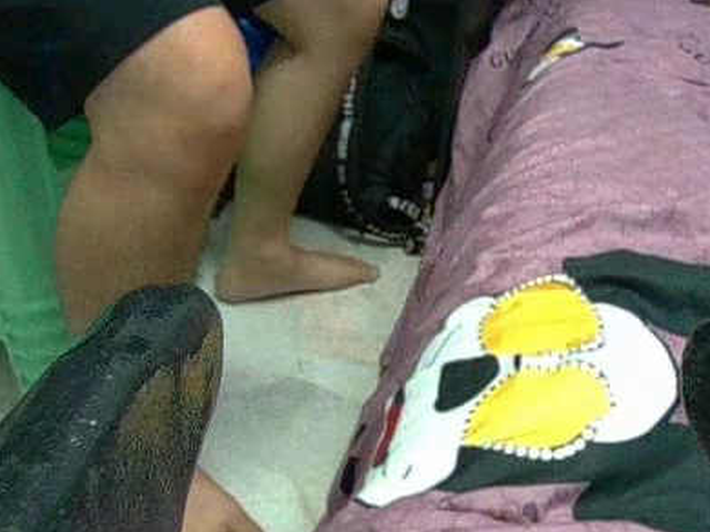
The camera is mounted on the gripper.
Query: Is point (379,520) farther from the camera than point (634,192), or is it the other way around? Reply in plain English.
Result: Of point (379,520) and point (634,192), the more distant from the viewpoint is point (634,192).
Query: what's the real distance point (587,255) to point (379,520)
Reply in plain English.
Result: Point (587,255) and point (379,520) sit about 234 mm from each other.
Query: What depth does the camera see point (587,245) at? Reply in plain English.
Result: From where the picture was taken, point (587,245) is about 465 mm away.
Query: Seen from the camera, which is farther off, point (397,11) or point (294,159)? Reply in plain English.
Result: Between point (397,11) and point (294,159), the greater distance from the camera belongs to point (397,11).
